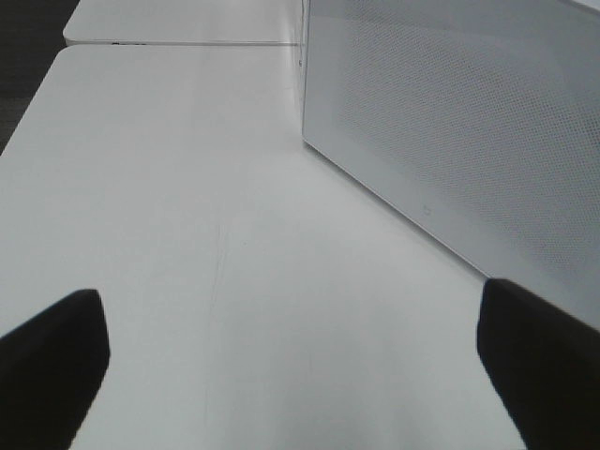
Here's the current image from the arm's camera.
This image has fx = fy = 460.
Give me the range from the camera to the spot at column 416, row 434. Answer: 31.9 cm
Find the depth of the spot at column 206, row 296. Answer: 38.9 cm
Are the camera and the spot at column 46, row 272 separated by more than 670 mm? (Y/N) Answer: N
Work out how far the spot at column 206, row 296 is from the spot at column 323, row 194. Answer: 15.7 cm
